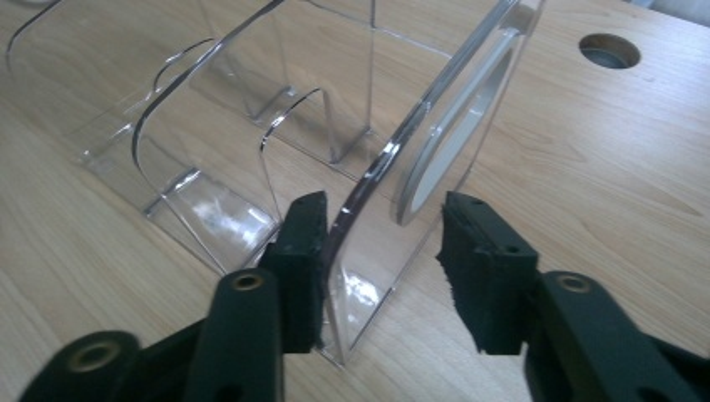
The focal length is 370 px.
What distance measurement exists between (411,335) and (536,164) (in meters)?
0.149

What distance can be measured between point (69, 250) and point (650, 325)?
1.120 feet

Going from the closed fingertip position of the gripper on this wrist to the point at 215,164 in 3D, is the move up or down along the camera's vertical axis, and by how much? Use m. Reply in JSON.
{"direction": "up", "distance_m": 0.032}

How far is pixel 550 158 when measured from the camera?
0.255 m

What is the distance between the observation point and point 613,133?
26.7 cm

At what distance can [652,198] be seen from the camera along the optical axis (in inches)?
9.30

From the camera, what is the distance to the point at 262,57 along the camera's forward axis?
1.055 feet

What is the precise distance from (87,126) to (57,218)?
0.083m

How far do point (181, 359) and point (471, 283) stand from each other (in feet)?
0.193

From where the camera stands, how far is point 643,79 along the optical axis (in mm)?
296

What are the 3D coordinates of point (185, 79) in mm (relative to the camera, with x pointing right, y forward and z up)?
(-143, 306, 102)

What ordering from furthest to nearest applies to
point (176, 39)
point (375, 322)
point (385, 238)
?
point (176, 39)
point (385, 238)
point (375, 322)

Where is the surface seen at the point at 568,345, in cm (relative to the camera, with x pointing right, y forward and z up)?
(3.4, 5.7, -2.3)

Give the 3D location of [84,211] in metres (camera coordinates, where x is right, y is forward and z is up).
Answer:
(-0.180, 0.241, -0.008)

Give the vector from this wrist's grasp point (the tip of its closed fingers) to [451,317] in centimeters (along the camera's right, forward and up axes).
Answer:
(4.4, 8.7, -5.8)

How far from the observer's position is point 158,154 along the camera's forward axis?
0.265 meters

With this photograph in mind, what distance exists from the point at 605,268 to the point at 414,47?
0.753ft

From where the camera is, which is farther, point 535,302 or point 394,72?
point 394,72

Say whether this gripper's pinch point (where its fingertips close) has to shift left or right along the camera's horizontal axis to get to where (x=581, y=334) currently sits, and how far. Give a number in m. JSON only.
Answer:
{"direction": "right", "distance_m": 0.026}

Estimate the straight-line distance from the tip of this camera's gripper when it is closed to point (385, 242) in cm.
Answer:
11.4

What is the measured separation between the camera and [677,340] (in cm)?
19.0

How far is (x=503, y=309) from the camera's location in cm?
7.4

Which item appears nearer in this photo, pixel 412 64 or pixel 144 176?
pixel 144 176

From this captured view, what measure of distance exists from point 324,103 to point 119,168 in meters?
0.157

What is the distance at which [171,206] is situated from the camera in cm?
24.1

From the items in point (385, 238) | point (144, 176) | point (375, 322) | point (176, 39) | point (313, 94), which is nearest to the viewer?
point (375, 322)

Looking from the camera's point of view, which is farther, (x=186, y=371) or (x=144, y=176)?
(x=144, y=176)
